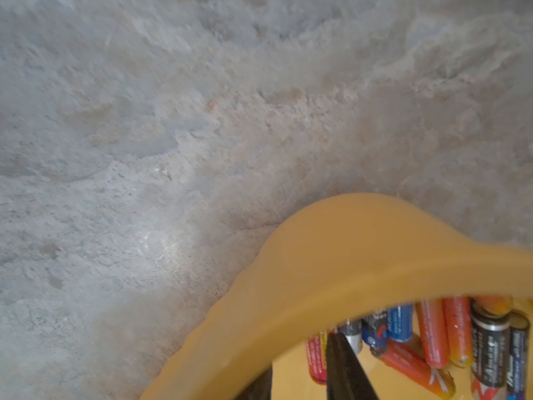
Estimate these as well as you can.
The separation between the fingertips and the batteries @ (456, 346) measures 66 mm.
